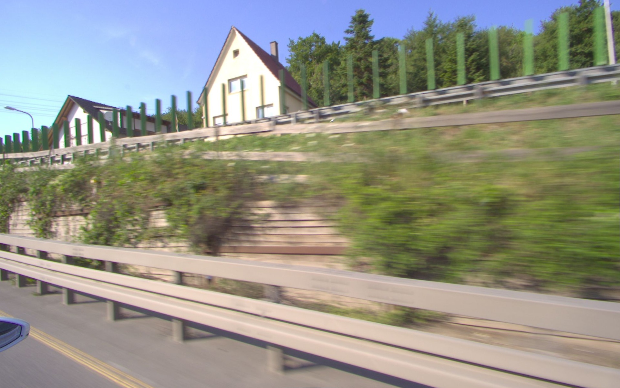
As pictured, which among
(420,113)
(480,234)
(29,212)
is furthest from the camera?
(29,212)

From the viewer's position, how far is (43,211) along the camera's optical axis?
8672mm

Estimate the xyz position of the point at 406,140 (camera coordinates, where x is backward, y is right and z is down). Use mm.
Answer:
(-6471, 1964, -1162)

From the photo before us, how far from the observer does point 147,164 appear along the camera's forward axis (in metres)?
5.98

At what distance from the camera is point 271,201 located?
16.1ft

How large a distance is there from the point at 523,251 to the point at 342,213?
6.83ft

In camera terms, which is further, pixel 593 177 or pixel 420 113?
pixel 420 113

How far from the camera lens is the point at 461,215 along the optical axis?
3445 millimetres

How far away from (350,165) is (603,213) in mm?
2907

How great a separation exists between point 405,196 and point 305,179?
5.87 ft

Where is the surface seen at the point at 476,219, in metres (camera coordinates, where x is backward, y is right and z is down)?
(-3.37, 1.77, 0.19)

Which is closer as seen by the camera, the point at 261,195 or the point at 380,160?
the point at 380,160

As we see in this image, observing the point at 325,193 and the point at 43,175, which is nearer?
the point at 325,193

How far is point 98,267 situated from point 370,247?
6.08m

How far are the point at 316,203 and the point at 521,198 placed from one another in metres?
2.40

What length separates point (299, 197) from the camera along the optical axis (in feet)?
15.5

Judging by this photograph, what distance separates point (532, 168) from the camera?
3.23 metres

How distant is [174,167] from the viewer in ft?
20.4

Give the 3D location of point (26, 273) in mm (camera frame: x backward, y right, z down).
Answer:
(-5037, -4513, 1123)

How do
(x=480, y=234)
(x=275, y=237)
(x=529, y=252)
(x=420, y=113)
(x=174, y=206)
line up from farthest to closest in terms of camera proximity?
(x=174, y=206), (x=275, y=237), (x=420, y=113), (x=480, y=234), (x=529, y=252)

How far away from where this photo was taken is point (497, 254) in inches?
134

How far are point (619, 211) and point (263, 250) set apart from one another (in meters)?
4.13

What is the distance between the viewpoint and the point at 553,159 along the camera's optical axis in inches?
127
